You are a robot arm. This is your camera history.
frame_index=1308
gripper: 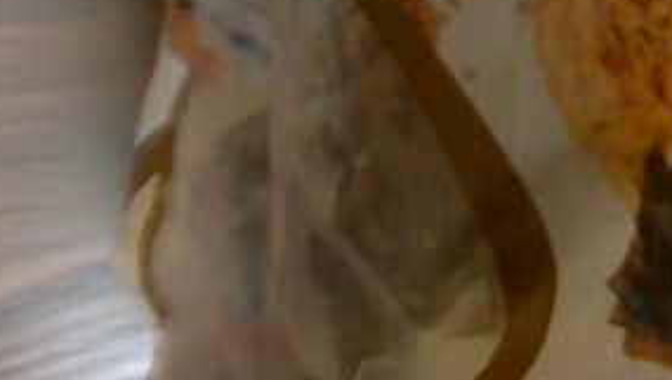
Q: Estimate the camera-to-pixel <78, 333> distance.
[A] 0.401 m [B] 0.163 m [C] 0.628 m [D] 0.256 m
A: D
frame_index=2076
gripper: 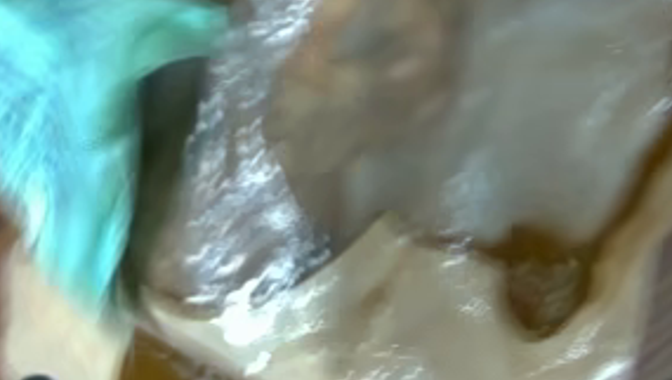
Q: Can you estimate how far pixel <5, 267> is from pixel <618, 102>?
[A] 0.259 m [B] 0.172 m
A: B
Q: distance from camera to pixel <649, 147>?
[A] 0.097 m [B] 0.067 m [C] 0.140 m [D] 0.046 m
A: C
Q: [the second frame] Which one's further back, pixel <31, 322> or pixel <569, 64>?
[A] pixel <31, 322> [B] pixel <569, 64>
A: A
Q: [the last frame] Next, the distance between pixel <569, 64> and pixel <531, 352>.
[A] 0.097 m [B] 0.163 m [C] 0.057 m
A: C
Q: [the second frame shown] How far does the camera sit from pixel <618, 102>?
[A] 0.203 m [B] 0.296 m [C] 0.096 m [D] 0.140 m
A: D
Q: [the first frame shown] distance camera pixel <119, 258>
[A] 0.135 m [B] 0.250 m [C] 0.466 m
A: B
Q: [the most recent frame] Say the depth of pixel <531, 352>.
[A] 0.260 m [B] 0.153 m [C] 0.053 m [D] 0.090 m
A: B
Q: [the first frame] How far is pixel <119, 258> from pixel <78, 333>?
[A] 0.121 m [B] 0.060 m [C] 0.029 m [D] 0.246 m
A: C
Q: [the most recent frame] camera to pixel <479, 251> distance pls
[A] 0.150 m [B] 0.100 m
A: A
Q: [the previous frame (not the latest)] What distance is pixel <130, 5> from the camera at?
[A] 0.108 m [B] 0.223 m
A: B
